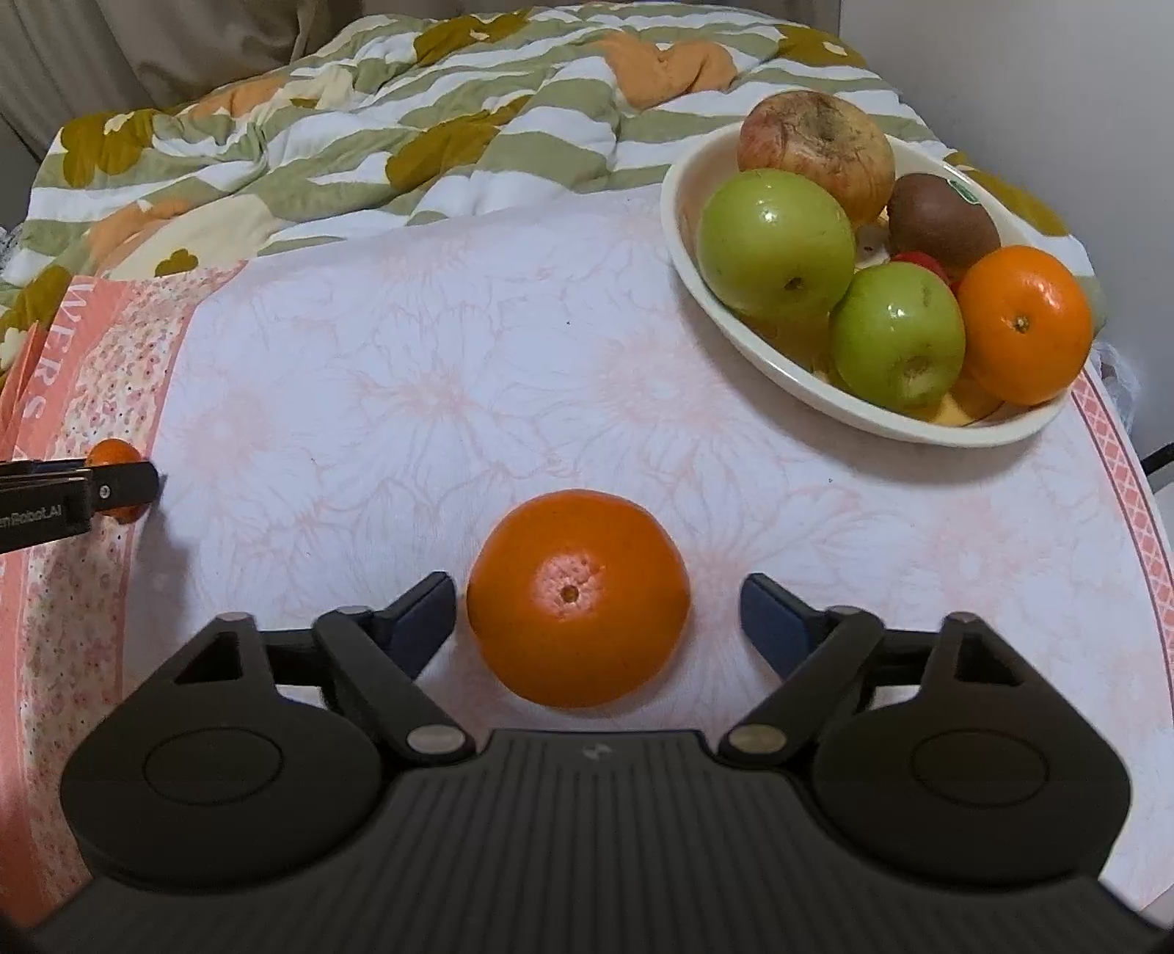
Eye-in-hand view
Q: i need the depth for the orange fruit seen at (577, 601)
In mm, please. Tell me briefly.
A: Looks like 125 mm.
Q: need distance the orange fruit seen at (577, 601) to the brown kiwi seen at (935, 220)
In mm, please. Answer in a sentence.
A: I'd say 225 mm.
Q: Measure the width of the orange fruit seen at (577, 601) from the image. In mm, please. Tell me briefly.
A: Something like 57 mm.
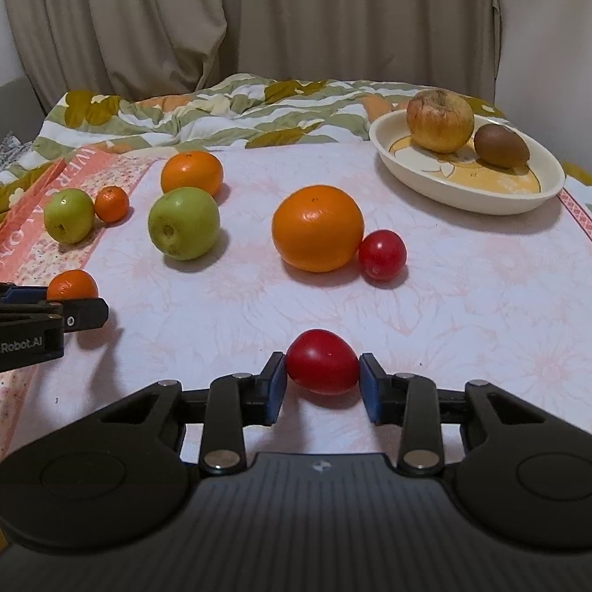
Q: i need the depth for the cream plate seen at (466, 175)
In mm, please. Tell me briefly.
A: Looks like 304 mm.
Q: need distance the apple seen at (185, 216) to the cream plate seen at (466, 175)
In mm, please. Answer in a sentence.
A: I'd say 259 mm.
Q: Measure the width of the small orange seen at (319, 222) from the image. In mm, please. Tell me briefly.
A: Something like 58 mm.
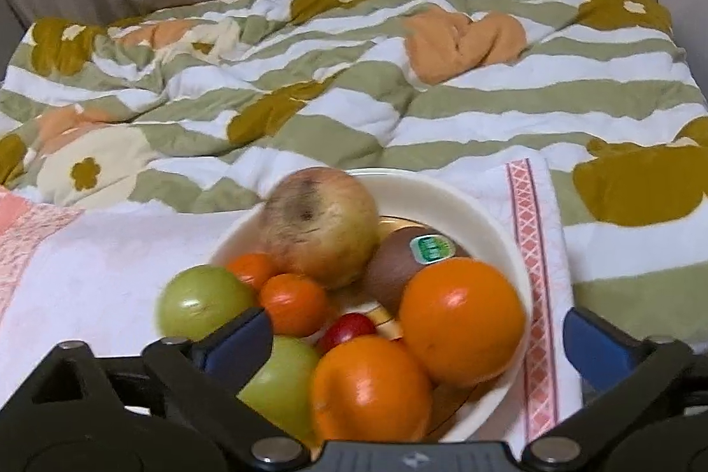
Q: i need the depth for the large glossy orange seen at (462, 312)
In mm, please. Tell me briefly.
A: Looks like 196 mm.
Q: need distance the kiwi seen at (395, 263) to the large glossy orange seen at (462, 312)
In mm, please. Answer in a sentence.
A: I'd say 66 mm.
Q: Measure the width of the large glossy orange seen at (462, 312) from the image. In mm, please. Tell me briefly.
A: Something like 54 mm.
